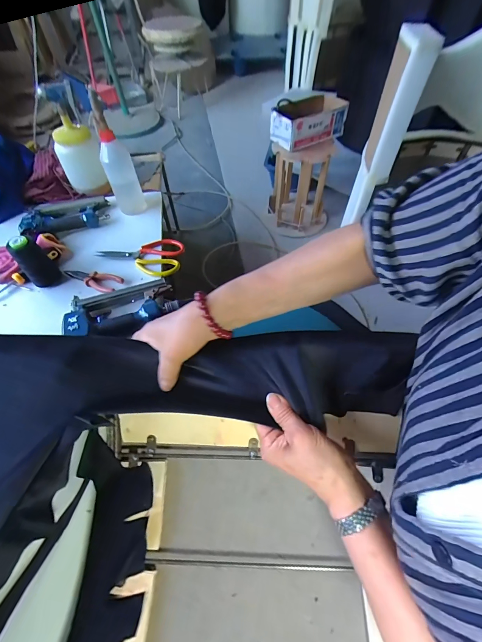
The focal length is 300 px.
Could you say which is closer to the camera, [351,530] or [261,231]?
[351,530]

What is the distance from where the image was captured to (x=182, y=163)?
1.41 m

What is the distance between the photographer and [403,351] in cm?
32.2

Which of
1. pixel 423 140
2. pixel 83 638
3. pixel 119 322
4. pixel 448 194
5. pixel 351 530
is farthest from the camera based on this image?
pixel 423 140

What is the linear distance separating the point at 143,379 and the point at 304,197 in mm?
1219

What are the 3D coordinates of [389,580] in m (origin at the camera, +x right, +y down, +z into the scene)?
(0.117, 0.205, 0.234)

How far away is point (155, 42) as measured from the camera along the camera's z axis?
3.626ft

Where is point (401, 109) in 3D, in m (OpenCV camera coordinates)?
(0.356, -0.468, 0.657)

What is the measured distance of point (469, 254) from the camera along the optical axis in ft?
0.68

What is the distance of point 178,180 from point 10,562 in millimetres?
1401

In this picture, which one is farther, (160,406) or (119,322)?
(119,322)

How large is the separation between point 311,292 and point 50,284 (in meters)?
0.53

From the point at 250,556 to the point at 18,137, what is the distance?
1.72m

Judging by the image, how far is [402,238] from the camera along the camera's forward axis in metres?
0.27

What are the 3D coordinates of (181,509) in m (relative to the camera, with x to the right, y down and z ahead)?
(-0.076, 0.242, 0.383)

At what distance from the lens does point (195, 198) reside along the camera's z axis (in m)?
1.33

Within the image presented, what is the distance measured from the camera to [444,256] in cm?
22.1

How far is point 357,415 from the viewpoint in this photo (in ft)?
1.17

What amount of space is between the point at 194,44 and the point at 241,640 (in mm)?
1535

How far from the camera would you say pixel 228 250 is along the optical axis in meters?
1.24

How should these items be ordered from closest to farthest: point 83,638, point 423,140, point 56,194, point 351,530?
point 351,530, point 83,638, point 56,194, point 423,140

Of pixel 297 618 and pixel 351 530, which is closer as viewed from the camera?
pixel 351 530

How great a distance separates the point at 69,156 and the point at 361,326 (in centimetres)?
74.7
